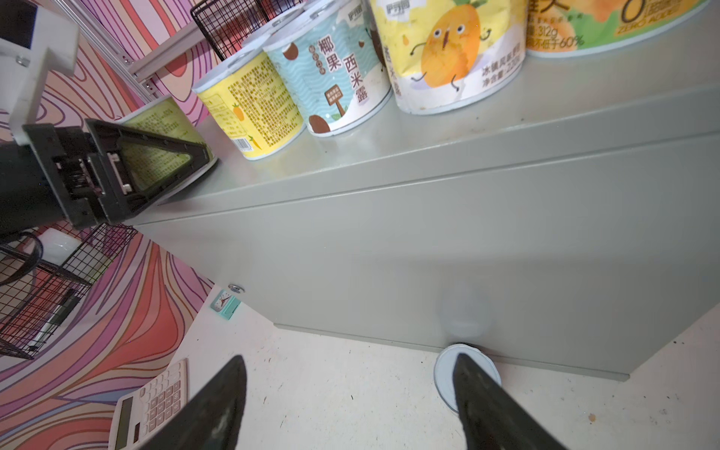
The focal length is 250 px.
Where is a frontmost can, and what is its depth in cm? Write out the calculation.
Position in the image: (321, 52)
Edges: (288, 89), (372, 43)
Apparent size = sqrt((372 - 288)^2 + (89 - 43)^2) = 96 px
Actual size: about 6.1 cm
Depth = focal length * actual size / apparent size = 250 * 6.1 / 96 = 15.9 cm
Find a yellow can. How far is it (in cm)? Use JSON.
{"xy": [243, 94], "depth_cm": 18.5}
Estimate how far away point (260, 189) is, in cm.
19.4
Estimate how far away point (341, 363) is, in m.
0.440
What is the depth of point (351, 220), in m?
0.194
